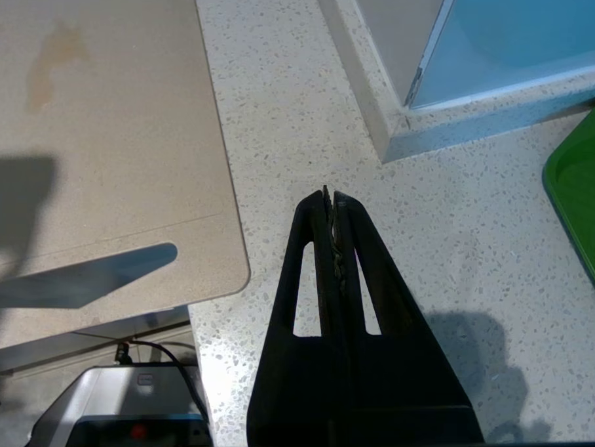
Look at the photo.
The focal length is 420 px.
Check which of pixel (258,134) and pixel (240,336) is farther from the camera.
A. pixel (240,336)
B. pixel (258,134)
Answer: B. pixel (258,134)
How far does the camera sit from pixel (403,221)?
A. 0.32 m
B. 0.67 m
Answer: A. 0.32 m
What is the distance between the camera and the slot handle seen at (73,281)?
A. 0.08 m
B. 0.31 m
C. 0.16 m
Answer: B. 0.31 m
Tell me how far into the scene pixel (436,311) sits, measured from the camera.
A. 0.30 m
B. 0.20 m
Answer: A. 0.30 m
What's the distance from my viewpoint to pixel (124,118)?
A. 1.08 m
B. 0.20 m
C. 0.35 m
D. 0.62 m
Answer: C. 0.35 m
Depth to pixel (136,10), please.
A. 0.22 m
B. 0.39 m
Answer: B. 0.39 m
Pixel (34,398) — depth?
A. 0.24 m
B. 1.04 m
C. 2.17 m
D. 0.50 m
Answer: B. 1.04 m
